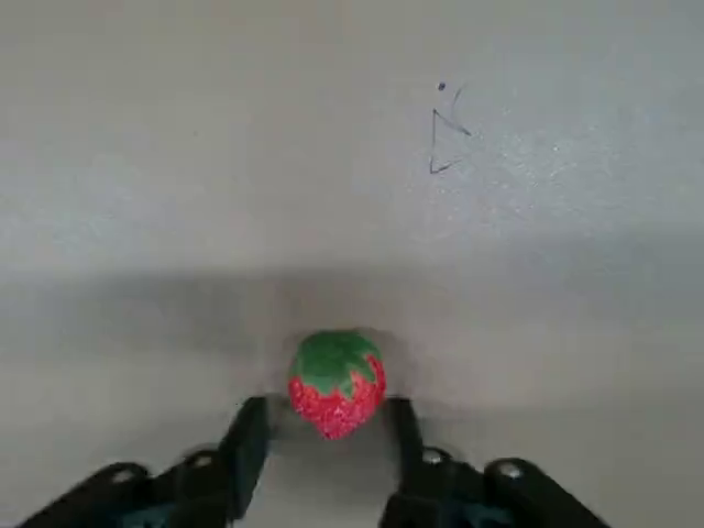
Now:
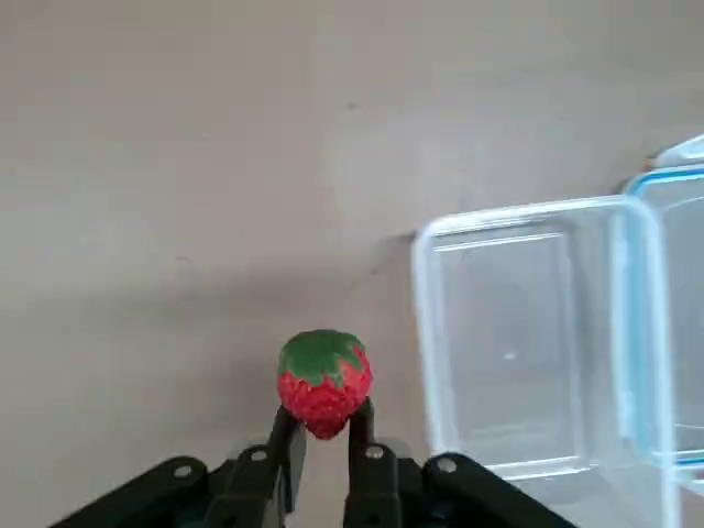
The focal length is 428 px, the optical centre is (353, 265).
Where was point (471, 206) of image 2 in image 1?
out of view
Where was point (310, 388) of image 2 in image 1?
moved
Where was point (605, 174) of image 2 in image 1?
out of view
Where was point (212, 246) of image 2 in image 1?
[513, 76]
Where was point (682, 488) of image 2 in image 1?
out of view
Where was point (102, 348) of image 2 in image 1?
[266, 261]
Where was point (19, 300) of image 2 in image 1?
[114, 154]
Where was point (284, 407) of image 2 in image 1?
on the gripper
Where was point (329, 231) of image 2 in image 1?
out of view
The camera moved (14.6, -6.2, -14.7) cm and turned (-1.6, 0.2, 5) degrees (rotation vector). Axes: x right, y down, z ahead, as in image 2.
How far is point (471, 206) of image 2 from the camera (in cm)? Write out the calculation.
Same point in image 1: out of view, so can't triangulate
Depth by eye: about 28.6 cm
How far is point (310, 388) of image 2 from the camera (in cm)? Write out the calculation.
Same point in image 1: it moved, so can't triangulate
Depth by eye: about 13.3 cm
